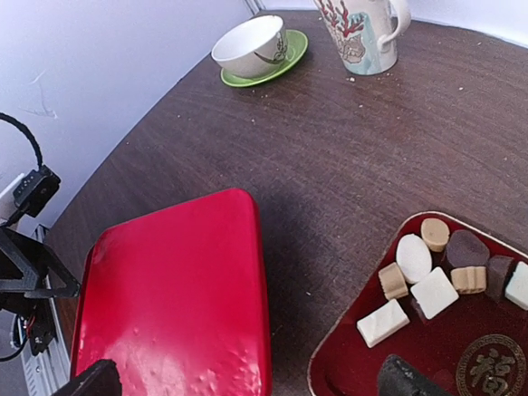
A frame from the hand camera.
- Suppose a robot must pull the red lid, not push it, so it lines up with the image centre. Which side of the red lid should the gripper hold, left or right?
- Right.
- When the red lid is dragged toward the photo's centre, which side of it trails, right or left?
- Left.
